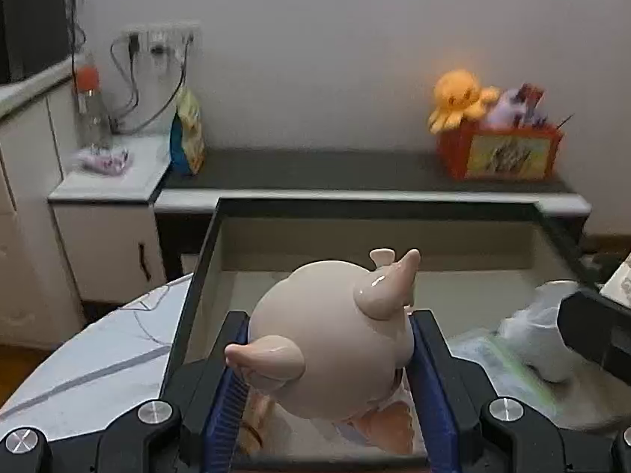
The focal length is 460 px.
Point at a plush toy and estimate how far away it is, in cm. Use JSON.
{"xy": [462, 98], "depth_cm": 114.9}
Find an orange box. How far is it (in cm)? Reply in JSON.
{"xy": [474, 153], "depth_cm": 117.5}
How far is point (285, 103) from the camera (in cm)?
130.8
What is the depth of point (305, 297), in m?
0.092
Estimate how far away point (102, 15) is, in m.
1.146
